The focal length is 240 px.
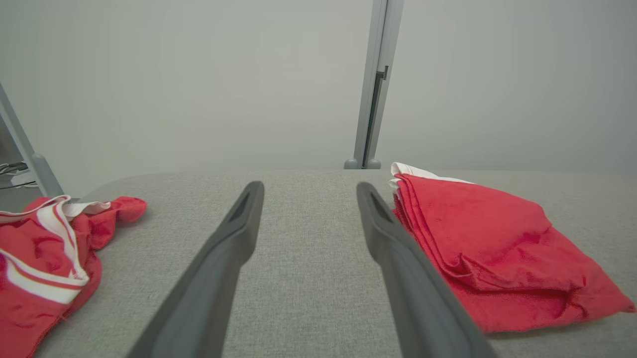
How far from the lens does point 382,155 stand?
2.408 feet

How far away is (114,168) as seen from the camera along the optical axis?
0.734m

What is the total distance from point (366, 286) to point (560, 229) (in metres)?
0.268

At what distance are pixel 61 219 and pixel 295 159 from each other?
542mm

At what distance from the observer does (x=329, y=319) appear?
193 mm

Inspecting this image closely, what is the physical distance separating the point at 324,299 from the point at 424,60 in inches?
24.08

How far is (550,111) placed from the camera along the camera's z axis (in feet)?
2.178

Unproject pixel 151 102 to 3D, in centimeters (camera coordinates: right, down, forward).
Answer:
(-44.0, -18.8, 63.6)

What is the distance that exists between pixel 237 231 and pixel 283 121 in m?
0.618

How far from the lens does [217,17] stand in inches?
21.46

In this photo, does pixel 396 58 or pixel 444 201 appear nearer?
pixel 444 201

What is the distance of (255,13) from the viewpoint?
1.784ft

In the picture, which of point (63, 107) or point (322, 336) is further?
point (63, 107)

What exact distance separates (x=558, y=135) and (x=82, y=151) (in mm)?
1429

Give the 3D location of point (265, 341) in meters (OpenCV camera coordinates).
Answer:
(-0.039, 0.125, 0.179)

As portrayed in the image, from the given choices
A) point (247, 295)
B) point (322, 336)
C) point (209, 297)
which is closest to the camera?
point (209, 297)

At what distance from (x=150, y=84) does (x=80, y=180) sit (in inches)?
17.17

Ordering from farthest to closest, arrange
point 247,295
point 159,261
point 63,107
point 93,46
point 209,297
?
1. point 63,107
2. point 93,46
3. point 159,261
4. point 247,295
5. point 209,297

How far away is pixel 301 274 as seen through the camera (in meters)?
0.227

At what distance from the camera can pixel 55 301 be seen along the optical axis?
176 millimetres

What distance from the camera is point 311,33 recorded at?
1.857ft

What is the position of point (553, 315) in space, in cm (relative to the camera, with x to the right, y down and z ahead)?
(17.6, 10.7, 17.1)
